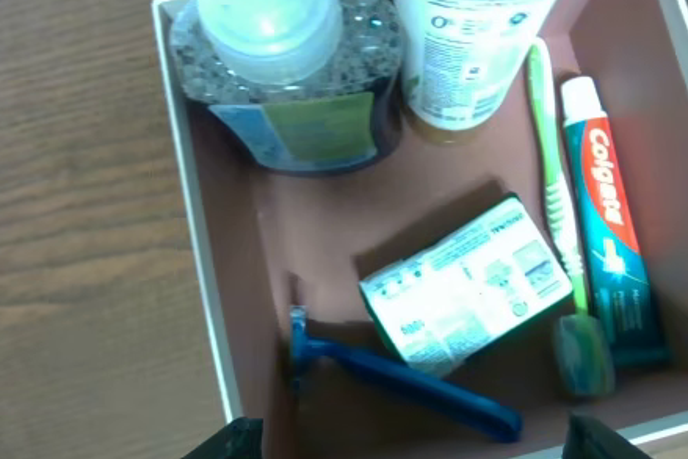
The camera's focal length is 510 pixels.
Q1. Suppose the bottle at [286, 44] gets towed away from the toothpaste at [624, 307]. Which side of the bottle at [286, 44] is at the front, right or left?
A1. left

Q2. For a time-of-flight sensor at the lens, would the toothpaste or the bottle at [286, 44] return its echo later? Answer the toothpaste or the bottle at [286, 44].
A2. the toothpaste

Q3. Which way does the toothpaste travel if it's shoved inward, toward the photo's middle, left or right?
A3. left

Q4. If the bottle at [286, 44] and the toothpaste were slid sideways until both sat on one line of sight from the camera, which would block the view of the other, the bottle at [286, 44] or the toothpaste?
A4. the bottle

